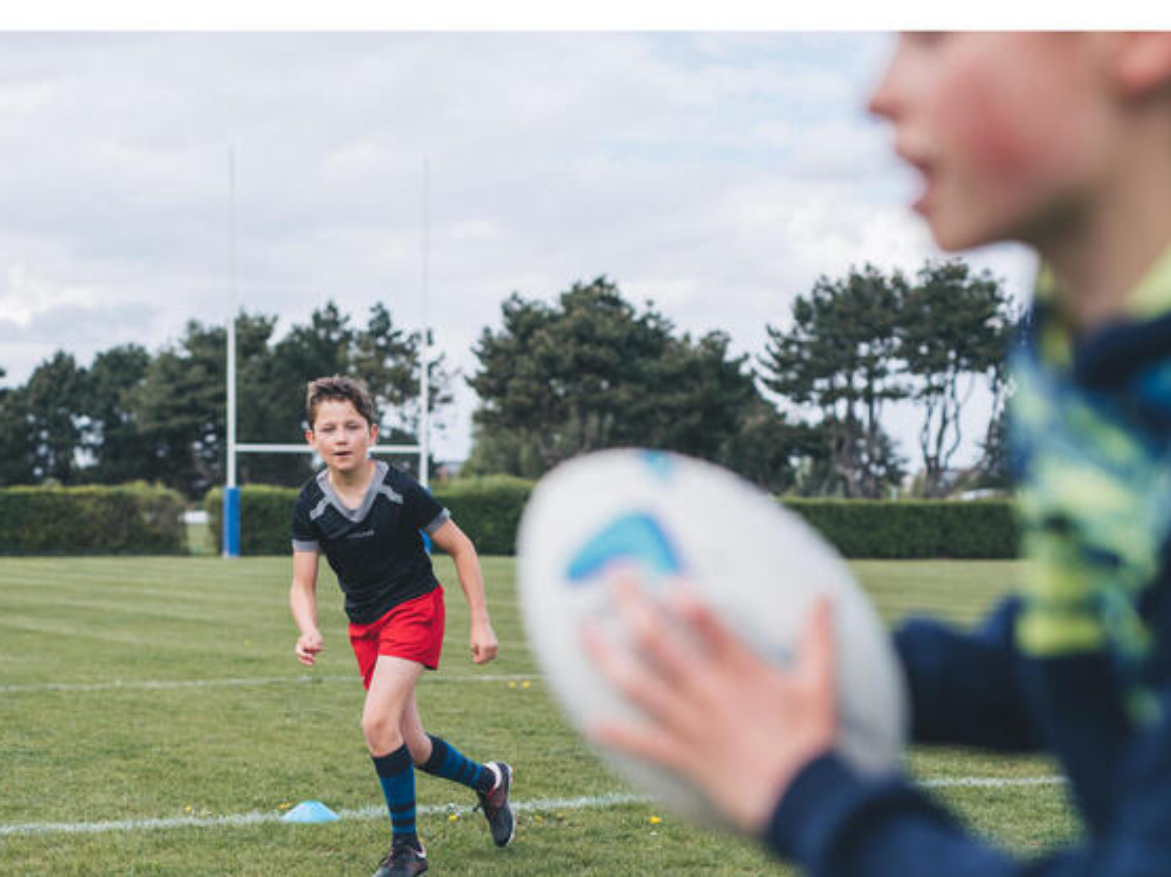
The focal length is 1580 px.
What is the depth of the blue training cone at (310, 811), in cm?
637.1
